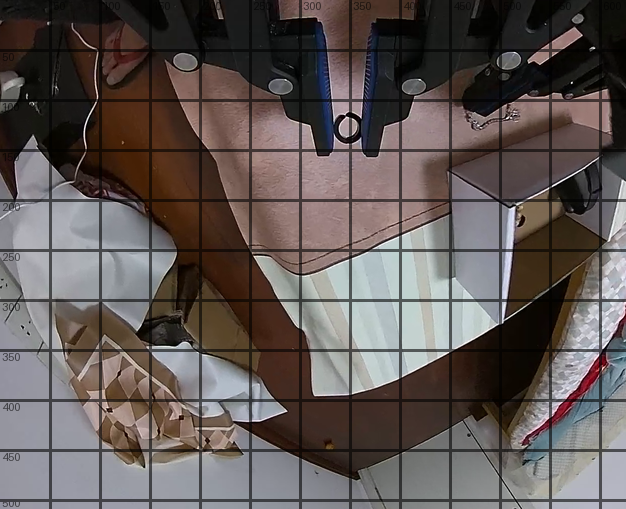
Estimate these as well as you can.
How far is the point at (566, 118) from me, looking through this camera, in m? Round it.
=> 0.21 metres
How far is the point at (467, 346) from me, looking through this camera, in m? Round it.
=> 1.24 metres
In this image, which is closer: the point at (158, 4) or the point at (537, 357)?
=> the point at (158, 4)
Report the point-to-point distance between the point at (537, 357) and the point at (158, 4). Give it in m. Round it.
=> 2.37 metres
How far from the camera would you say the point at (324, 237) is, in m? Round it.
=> 0.22 metres
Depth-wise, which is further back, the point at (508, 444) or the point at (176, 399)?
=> the point at (508, 444)
